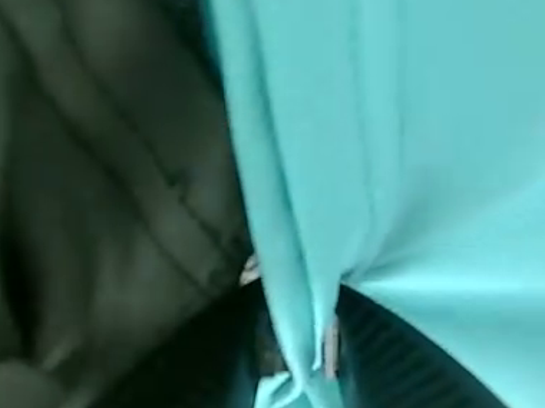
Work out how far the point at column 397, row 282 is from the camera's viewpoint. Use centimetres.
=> Approx. 14.9 centimetres
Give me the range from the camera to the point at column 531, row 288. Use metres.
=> Approx. 0.153 metres
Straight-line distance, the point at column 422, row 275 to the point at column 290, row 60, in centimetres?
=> Approx. 6.4 centimetres
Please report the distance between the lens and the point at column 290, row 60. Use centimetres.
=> Approx. 11.3 centimetres
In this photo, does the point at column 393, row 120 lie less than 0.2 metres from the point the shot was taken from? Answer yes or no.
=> Yes
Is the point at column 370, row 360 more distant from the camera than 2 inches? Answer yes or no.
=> Yes
